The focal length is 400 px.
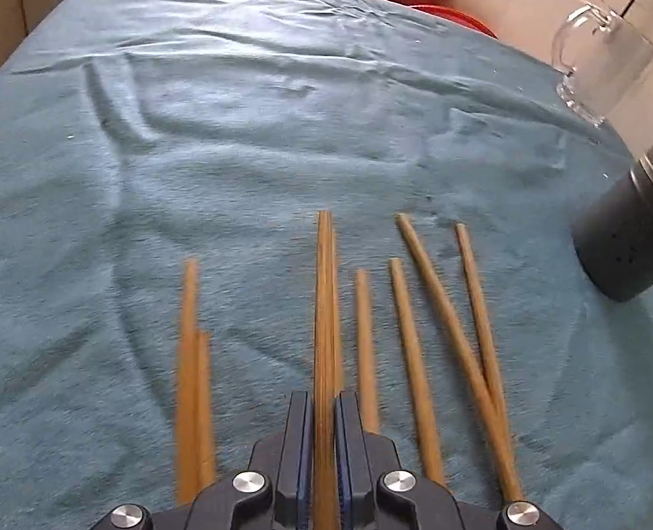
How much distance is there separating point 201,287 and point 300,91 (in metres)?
0.159

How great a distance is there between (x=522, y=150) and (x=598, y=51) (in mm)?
253

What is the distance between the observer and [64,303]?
0.136 m

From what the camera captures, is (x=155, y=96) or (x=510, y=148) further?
(x=510, y=148)

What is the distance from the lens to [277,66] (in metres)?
0.261

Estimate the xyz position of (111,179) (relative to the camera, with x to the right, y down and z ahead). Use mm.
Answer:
(-106, -44, 173)

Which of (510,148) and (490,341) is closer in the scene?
(490,341)

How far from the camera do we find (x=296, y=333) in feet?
0.518

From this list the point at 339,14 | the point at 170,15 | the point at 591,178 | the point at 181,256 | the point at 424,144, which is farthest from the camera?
the point at 339,14

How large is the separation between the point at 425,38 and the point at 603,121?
0.960 ft

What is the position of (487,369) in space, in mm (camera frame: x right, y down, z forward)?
(76, 48, 171)

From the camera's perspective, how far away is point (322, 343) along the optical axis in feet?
0.502

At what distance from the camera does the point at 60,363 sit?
0.124 metres

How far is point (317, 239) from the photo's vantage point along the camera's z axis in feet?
0.609

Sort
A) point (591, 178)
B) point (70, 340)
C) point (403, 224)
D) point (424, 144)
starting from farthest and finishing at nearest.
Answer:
point (591, 178), point (424, 144), point (403, 224), point (70, 340)

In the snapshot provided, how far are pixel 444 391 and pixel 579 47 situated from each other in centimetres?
50.0

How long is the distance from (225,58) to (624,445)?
14.46 inches

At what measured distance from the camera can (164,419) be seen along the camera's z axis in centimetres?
12.6

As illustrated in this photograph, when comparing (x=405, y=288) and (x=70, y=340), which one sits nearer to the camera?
(x=70, y=340)

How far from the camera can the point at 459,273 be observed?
200 mm

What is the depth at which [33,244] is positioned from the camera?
0.473 ft

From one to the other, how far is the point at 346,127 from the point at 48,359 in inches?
8.11

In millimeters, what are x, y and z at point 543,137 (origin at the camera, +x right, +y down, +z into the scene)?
(204, -125, 323)
